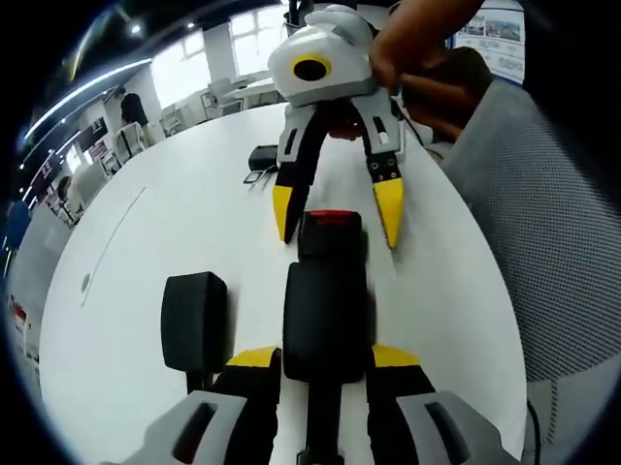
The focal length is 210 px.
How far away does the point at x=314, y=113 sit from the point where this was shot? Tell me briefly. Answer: Maybe 0.150 m.
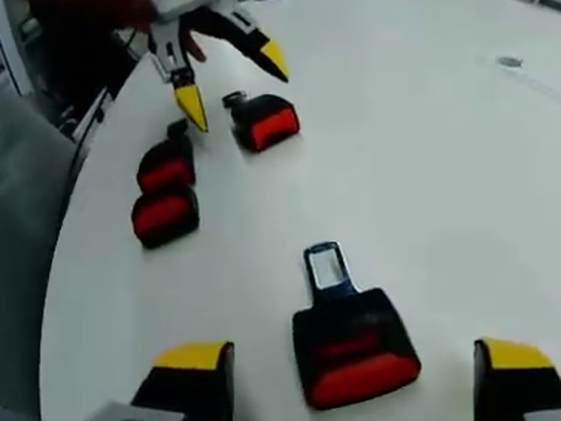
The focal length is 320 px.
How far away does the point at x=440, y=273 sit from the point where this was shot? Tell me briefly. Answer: Maybe 0.152 m.
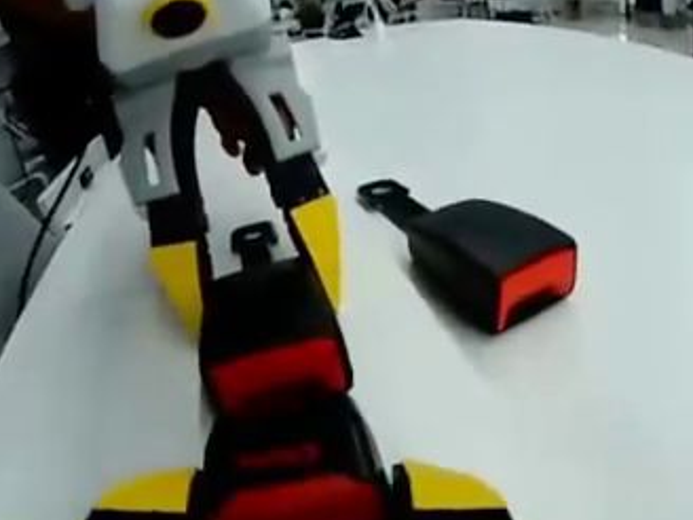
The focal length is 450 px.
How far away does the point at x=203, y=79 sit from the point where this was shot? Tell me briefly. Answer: Maybe 0.196 m.
